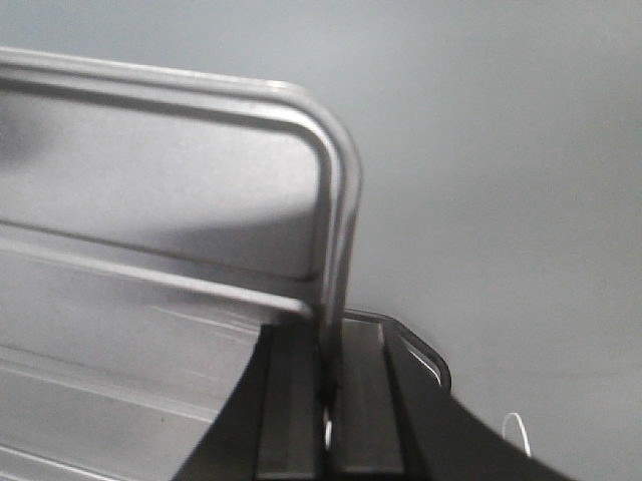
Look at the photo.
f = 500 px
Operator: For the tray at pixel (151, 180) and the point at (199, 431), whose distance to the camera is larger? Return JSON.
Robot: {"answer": "point at (199, 431)"}
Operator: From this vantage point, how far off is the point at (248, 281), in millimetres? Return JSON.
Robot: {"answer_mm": 125}
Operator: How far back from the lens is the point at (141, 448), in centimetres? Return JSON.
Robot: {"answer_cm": 19.3}
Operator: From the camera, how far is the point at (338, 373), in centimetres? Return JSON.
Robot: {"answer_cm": 10.1}
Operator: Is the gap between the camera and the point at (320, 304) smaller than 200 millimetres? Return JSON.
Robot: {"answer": true}
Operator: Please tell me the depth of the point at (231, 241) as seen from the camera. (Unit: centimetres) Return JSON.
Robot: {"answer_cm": 12.7}
